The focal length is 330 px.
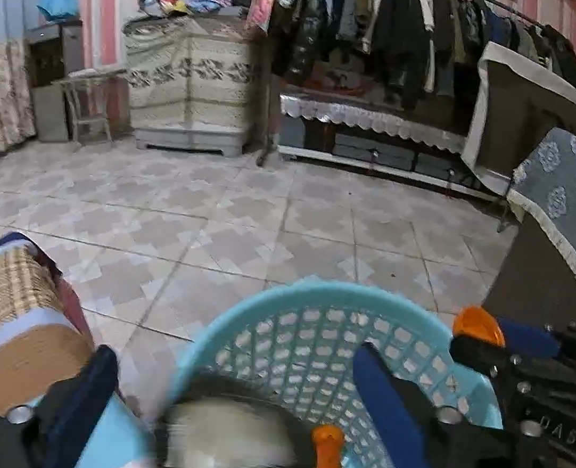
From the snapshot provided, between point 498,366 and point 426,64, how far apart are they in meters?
1.76

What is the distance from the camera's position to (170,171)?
67.30 inches

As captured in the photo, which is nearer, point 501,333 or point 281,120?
point 501,333

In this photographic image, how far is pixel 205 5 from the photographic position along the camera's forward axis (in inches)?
55.52

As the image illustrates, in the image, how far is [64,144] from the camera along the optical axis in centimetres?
207.9

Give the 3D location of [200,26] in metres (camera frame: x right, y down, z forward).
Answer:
(-0.431, -1.174, 1.531)

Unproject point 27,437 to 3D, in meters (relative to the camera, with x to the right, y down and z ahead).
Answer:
(-0.063, 0.051, 0.051)

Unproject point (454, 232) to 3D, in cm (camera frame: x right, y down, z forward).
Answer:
(86.7, -2.1, 154.7)

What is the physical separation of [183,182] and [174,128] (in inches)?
19.84

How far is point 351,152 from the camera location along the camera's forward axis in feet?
6.32

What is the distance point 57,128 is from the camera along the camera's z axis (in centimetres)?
209.0

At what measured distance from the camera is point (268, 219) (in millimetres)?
1384

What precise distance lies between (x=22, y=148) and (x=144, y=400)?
256.3 cm

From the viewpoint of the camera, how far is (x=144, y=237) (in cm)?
116.2

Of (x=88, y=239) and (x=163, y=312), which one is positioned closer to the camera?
(x=163, y=312)

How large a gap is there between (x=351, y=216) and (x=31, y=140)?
2745 mm

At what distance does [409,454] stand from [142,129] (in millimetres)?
2210

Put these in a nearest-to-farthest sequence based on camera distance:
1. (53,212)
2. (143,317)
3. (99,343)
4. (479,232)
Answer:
(99,343) → (143,317) → (53,212) → (479,232)

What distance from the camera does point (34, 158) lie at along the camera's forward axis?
1823mm

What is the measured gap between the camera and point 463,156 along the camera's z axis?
5.625ft

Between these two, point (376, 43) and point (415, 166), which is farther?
point (415, 166)

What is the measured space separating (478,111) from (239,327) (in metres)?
1.84

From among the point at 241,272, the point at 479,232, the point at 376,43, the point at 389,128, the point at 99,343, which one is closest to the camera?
the point at 99,343
